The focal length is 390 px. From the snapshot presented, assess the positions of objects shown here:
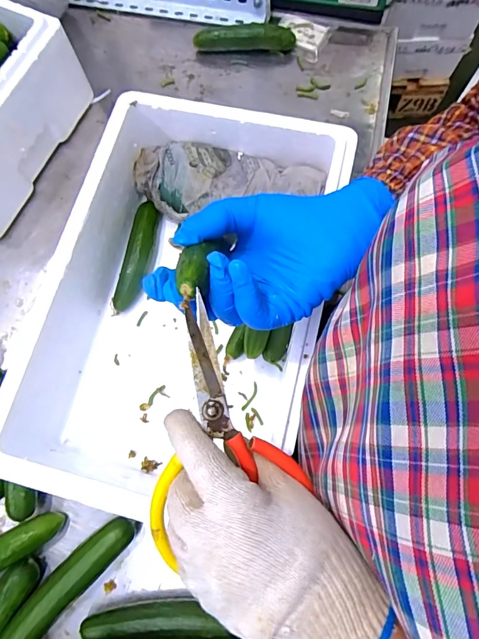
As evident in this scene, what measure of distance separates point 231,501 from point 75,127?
1.891 ft

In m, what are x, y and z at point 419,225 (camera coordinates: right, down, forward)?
(0.094, -0.050, 0.204)

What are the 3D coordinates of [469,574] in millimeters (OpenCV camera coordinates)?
(90, 100, 152)

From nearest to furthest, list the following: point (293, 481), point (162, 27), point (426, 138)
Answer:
point (293, 481) → point (426, 138) → point (162, 27)

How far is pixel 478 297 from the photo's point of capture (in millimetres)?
171

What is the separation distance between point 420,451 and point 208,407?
0.121m

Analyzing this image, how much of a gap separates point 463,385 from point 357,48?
0.604m

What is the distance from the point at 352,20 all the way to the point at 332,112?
0.165 meters

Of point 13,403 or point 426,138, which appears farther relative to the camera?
point 13,403

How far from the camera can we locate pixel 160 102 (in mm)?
430

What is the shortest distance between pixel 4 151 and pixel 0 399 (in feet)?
0.999

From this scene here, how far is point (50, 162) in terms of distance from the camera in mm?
556

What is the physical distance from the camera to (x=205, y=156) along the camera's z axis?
45.8 cm

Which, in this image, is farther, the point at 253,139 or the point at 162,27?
the point at 162,27

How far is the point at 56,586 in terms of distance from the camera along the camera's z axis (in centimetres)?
38.7

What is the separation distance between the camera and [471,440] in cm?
16.6

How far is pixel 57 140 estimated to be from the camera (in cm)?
55.5

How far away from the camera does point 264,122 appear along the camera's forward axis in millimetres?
415

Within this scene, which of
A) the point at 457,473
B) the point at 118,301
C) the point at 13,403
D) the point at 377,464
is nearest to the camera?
the point at 457,473

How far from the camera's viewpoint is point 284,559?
0.653 ft

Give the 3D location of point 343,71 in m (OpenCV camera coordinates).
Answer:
(0.152, -0.363, 0.569)
